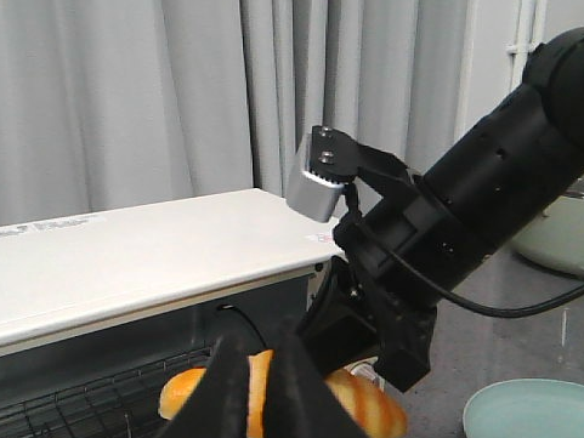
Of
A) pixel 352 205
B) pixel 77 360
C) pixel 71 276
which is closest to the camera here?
pixel 352 205

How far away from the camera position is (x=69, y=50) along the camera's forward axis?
65.8cm

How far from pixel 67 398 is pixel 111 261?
174 mm

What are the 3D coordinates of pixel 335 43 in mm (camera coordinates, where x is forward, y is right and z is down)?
(888, 64, -261)

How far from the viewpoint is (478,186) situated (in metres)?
0.30

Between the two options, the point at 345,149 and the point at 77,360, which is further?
the point at 77,360

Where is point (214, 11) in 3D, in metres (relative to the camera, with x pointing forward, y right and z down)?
(0.746, -0.098, -0.261)

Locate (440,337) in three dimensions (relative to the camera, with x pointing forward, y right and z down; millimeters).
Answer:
(752, 181, 146)

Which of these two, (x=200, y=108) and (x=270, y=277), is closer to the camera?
(x=270, y=277)

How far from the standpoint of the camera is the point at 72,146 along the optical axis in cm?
68.4

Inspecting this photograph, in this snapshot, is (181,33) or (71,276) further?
(181,33)

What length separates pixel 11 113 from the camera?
60.9cm

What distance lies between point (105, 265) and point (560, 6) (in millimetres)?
1003

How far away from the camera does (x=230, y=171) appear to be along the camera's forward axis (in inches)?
32.50

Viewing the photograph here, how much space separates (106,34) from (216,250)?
331 millimetres

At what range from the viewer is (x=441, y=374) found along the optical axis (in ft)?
2.21

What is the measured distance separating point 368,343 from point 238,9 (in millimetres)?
548

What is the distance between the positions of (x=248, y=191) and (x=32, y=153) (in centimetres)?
23.8

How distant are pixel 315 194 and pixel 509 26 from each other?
0.93 meters

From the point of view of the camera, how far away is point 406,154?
1054mm

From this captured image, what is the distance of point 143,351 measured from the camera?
1.746ft

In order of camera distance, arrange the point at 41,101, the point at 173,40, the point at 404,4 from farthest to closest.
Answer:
the point at 404,4, the point at 173,40, the point at 41,101

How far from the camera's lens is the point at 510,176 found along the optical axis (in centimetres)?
29.4
